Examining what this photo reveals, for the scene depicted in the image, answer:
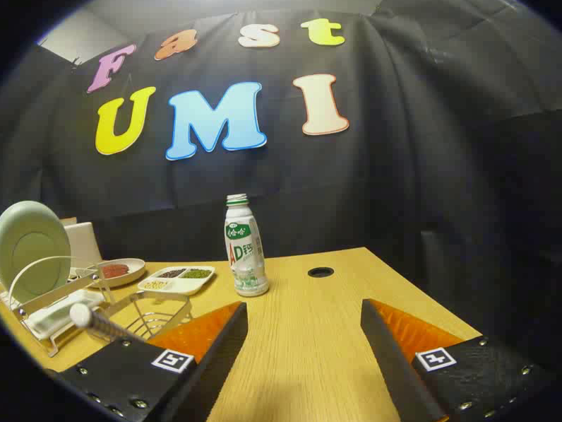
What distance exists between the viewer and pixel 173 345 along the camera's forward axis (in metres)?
0.083

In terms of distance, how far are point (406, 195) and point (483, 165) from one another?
1.023 feet

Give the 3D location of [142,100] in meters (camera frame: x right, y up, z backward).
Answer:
(-0.594, 0.518, -0.726)

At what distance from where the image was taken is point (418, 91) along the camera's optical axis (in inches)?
23.65

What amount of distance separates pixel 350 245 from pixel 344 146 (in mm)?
376

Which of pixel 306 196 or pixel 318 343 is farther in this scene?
pixel 306 196

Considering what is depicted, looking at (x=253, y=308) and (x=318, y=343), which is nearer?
(x=318, y=343)

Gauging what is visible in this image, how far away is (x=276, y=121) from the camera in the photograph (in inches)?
28.76

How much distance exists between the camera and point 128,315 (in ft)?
0.891

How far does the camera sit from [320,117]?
2.405 feet

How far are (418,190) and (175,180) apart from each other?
80.6 cm

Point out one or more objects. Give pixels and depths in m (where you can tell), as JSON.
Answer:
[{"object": "plate", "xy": [31, 247]}, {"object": "white tray", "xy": [176, 280], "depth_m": 0.404}, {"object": "cream dish", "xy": [122, 272]}, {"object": "desk", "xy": [302, 346], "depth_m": 0.195}, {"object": "white wire rack", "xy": [56, 297]}, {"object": "bottle", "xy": [245, 247], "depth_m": 0.364}]

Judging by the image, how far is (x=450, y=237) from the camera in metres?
0.537

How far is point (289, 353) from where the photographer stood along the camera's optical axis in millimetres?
186

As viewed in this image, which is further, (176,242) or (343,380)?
(176,242)

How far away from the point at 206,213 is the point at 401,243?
656 mm

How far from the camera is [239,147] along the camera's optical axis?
0.724 meters

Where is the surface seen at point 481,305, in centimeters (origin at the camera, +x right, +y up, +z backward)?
(52.6, -29.2, -38.9)
